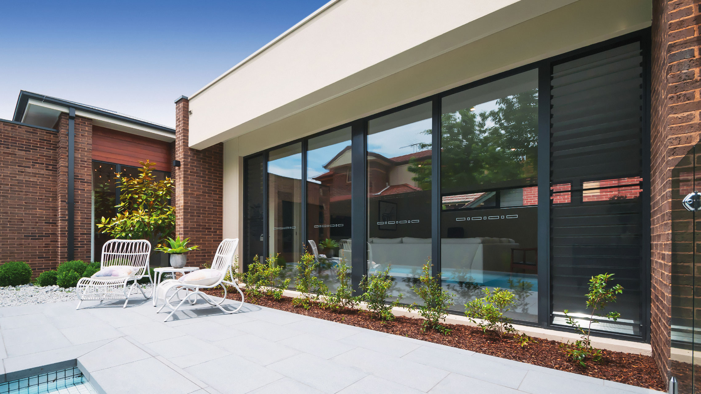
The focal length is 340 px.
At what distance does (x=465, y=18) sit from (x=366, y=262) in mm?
3432

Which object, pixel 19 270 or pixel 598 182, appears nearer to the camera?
pixel 598 182

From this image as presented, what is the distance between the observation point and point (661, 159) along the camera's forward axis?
256cm

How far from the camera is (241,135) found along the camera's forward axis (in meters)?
8.09

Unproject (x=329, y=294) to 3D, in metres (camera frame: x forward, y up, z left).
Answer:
(5.08, -1.44, 0.31)

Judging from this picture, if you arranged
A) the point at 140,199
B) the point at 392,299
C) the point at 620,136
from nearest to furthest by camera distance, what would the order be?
the point at 620,136 → the point at 392,299 → the point at 140,199

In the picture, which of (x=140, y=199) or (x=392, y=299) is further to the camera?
(x=140, y=199)

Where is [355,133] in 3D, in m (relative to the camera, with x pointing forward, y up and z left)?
(5.56, 1.03, -0.08)

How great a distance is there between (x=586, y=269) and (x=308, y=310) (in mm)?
3576

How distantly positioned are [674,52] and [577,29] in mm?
1297

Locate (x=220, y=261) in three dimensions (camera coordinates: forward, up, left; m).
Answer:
(6.10, -1.14, 2.30)

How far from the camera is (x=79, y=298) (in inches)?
219

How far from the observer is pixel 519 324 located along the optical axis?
3.69m

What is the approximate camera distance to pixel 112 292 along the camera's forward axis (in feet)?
20.9

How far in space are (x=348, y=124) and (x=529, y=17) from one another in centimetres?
310

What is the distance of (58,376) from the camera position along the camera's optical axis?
9.83 ft

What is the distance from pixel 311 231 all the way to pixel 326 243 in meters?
0.45

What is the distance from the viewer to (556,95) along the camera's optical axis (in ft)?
11.9

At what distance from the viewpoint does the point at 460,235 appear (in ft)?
13.9

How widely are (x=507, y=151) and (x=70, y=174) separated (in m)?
9.50

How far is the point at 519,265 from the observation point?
379 cm

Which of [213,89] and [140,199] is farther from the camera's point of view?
[140,199]

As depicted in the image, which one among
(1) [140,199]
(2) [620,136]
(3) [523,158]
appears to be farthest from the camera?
(1) [140,199]
